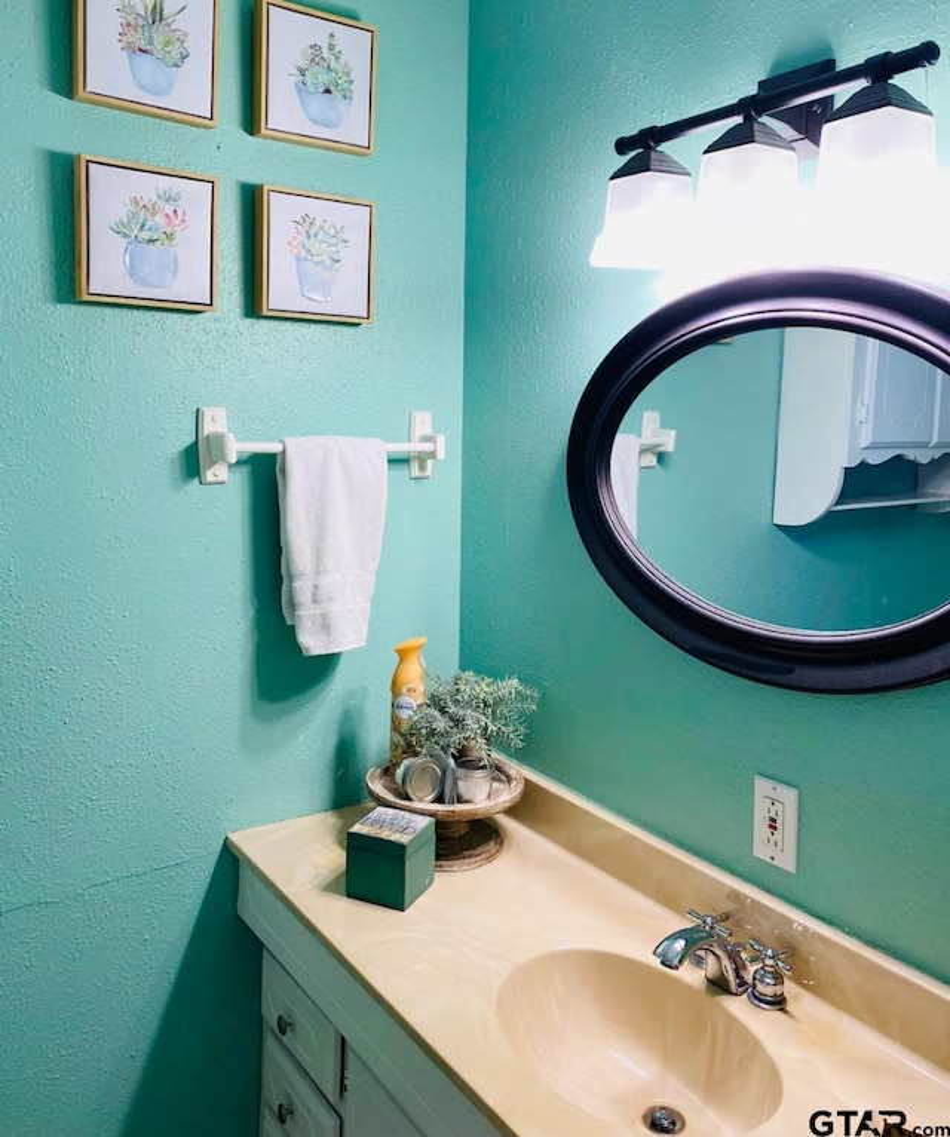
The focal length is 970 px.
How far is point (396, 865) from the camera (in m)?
1.423
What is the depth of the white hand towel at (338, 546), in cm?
160.0
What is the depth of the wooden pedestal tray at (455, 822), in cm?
159.7
